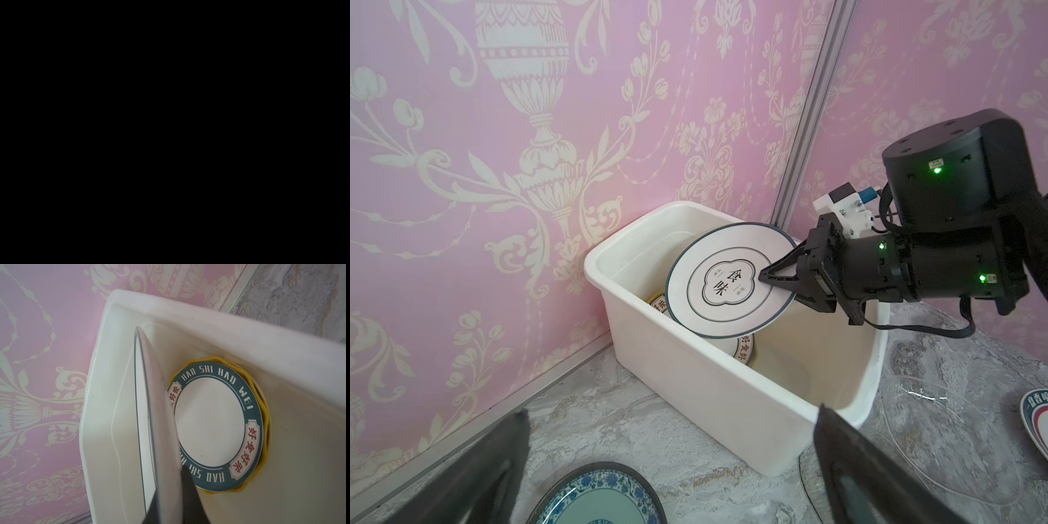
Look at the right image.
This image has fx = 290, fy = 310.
> For this image, determine the depth of pixel (654, 326). I need it in m.
Roughly 0.327 m.
> i need the depth for pixel (758, 294)
I need it in m.
The camera is 0.364 m from pixel (758, 294).
> Does the white dark-rimmed plate at (727, 280) sit beyond the 0.17 m mark from the camera? Return a boolean.
true
